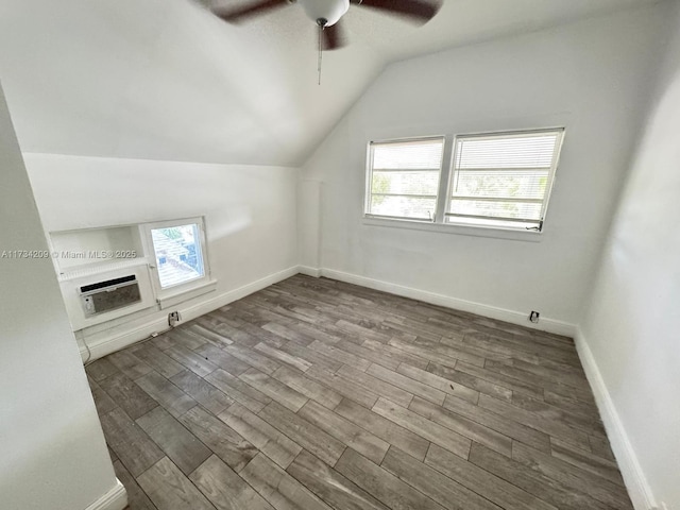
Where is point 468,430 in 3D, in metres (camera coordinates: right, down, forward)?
(0.77, 1.06, 1.57)

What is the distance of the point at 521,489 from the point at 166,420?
1986 millimetres

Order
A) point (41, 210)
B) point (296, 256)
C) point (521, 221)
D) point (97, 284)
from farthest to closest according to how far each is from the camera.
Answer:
point (296, 256) → point (521, 221) → point (97, 284) → point (41, 210)

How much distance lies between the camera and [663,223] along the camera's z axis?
149 cm

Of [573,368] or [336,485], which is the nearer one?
[336,485]

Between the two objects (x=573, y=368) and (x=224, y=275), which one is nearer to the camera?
(x=573, y=368)

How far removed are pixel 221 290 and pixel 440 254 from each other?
256 centimetres

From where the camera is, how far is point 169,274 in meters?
2.53

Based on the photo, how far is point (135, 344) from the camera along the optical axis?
229 centimetres

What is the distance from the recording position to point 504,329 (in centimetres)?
263

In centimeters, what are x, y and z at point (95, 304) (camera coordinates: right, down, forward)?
(-191, 39, 203)

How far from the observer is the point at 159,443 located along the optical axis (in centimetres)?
146

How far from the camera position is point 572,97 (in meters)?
2.15

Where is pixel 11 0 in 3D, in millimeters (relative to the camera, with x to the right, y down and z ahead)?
(-1302, -1008, 1029)

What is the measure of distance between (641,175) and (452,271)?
1600 millimetres

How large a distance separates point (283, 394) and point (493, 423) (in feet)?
4.49

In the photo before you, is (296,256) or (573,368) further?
(296,256)

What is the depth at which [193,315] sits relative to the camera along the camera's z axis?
2.73m

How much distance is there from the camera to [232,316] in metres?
2.81

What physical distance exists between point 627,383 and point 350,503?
1.72 m

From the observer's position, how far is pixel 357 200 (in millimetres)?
3410

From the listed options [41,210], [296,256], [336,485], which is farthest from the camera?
[296,256]

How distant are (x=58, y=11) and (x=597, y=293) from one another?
3831mm
